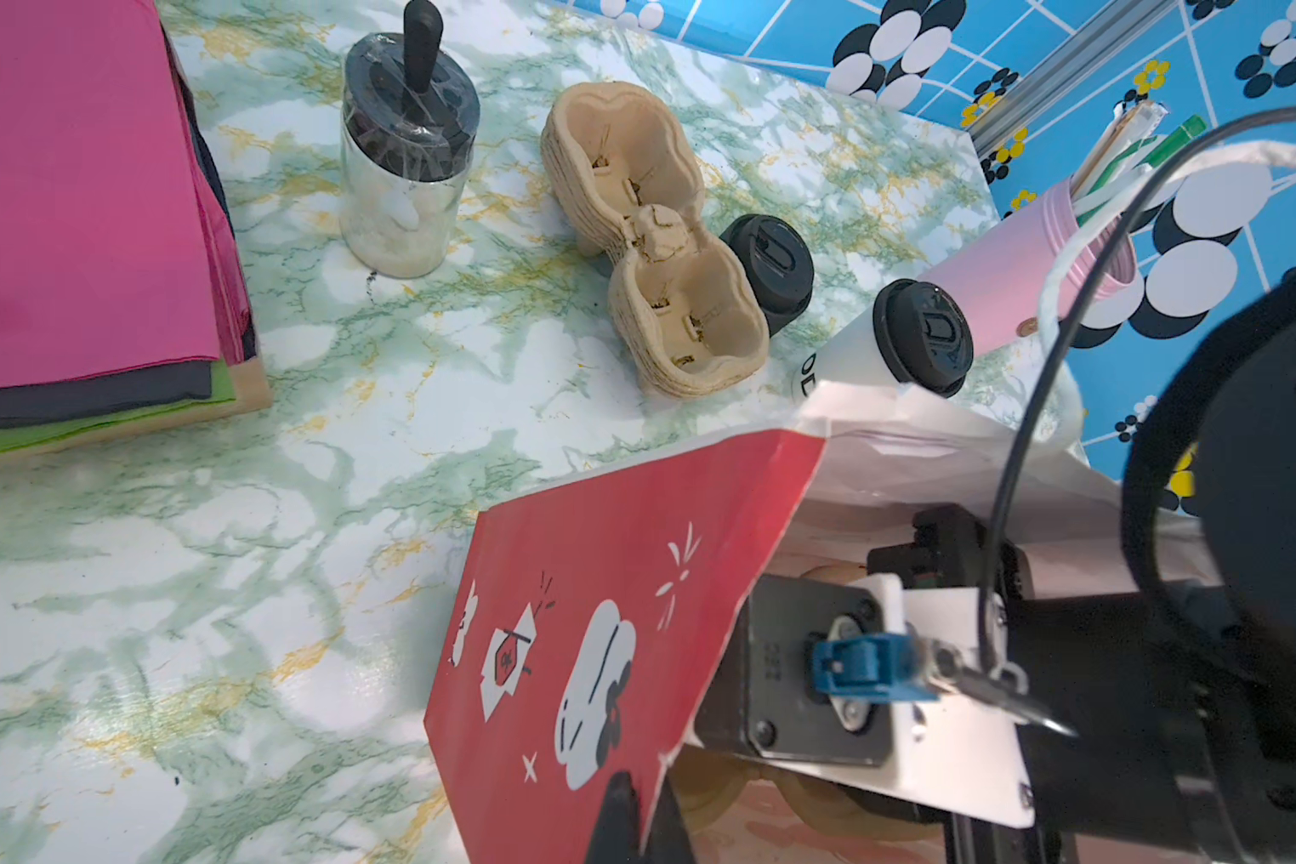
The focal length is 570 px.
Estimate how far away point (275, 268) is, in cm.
33.3
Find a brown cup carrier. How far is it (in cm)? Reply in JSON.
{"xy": [625, 175], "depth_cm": 43.8}
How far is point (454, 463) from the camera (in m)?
0.351
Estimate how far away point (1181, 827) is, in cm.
12.1
